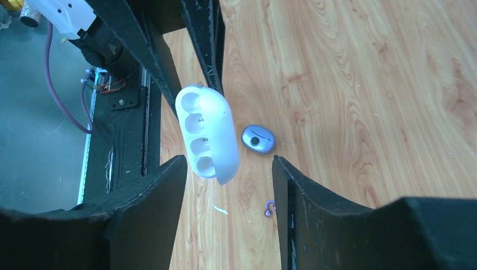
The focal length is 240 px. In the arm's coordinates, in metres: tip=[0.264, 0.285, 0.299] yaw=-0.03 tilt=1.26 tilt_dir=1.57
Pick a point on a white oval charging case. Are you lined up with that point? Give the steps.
White oval charging case: pixel (202, 109)
Going straight down, the gripper lands at: (226, 162)
Error right in the picture ≈ -0.011 m
Error up in the picture ≈ 0.028 m
Picture right, in the arm's axes = (cos(yaw), sin(yaw)) = (cos(-0.03), sin(-0.03)) = (1.000, -0.030)
Picture up, in the arm's axes = (-sin(yaw), cos(yaw)) = (0.030, 1.000)
Move = error right × picture right + error up × picture up = -0.011 × (1.000, -0.030) + 0.028 × (0.030, 1.000) = (-0.010, 0.028) m
Target = tip + move = (0.264, 0.285) + (-0.010, 0.028) = (0.254, 0.313) m
Distance to move = √((-0.010)² + 0.028²) = 0.030 m
Lined up (within 0.02 m)? 0.030 ≥ 0.02, so no
